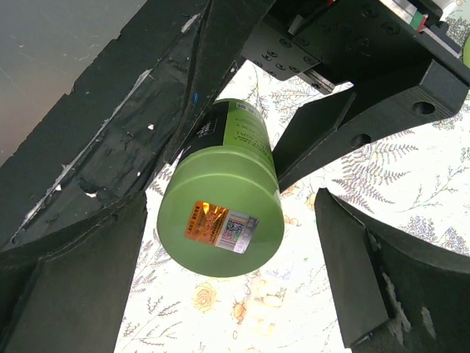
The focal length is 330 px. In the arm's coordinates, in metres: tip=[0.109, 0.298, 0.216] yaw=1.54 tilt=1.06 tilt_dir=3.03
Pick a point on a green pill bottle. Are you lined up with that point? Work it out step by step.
Green pill bottle: at (220, 216)
Spot straight below the gripper: (231, 198)
Offset right in the picture ~ -0.007 m
Offset up in the picture ~ -0.007 m
Picture right, in the arm's axes = (cos(yaw), sin(yaw)) = (cos(1.54), sin(1.54)) = (0.031, 1.000)
Picture up, in the arm's axes = (-sin(yaw), cos(yaw)) = (-1.000, 0.031)
Move = offset right * picture right + offset up * picture up = -0.007 * (0.031, 1.000) + (-0.007) * (-1.000, 0.031) = (0.007, -0.007) m
Target = tip + move = (0.109, 0.298) + (0.007, -0.007) = (0.116, 0.291) m
Distance to move = sqrt(0.007**2 + (-0.007)**2) = 0.010 m
Lined up (within 0.02 m)? 0.010 < 0.02, so yes
